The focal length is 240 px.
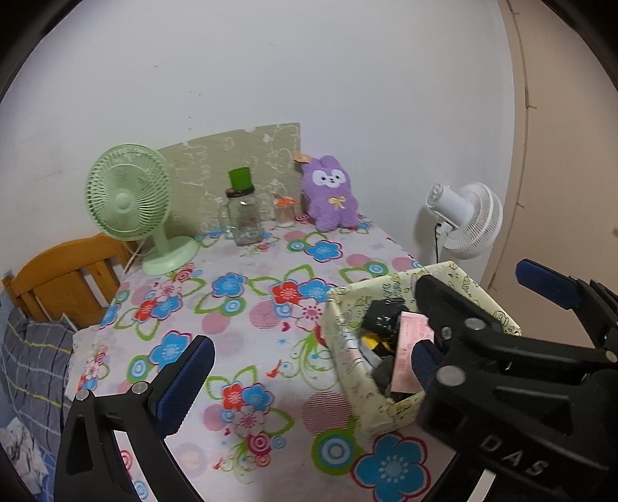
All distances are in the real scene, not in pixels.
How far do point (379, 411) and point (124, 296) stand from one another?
0.569m

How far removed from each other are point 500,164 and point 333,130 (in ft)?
2.977

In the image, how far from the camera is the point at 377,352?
267 mm

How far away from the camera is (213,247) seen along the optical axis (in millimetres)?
583

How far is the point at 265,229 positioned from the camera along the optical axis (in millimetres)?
643

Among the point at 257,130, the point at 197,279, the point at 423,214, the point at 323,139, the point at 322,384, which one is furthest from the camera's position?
the point at 423,214

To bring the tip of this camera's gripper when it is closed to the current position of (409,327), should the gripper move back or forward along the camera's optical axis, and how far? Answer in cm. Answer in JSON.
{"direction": "forward", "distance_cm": 10.8}

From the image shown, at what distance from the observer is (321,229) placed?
60.4 cm

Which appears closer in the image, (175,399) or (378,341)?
(175,399)

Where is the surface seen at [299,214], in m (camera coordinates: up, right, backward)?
(0.169, -0.038, -0.714)

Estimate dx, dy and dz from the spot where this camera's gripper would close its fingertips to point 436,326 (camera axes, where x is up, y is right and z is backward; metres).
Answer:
(0.013, 0.048, 0.049)

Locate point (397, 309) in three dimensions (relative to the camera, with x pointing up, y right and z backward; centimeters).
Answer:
(-4.6, 9.9, -25.9)

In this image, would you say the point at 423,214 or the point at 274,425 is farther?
the point at 423,214

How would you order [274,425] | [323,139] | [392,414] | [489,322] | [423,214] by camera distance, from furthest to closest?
[423,214], [323,139], [274,425], [392,414], [489,322]

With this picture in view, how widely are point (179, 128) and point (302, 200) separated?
0.431 m

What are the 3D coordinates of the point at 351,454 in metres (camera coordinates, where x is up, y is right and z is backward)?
(-0.196, 0.043, -0.195)

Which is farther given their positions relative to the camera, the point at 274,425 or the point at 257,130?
the point at 257,130

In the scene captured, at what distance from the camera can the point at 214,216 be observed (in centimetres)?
64.9

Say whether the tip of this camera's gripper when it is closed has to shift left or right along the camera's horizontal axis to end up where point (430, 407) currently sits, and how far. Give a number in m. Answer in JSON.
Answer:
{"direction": "right", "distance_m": 0.031}

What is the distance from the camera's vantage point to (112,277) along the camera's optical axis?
59.7 cm

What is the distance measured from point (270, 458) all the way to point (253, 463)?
20mm

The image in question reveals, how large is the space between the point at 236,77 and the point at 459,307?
68.7 cm

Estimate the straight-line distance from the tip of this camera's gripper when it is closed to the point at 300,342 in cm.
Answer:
21.1

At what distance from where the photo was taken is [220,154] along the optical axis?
560 millimetres

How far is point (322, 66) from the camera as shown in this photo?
484 millimetres

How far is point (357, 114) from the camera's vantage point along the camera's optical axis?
1.936 feet

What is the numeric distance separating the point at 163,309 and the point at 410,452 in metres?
0.465
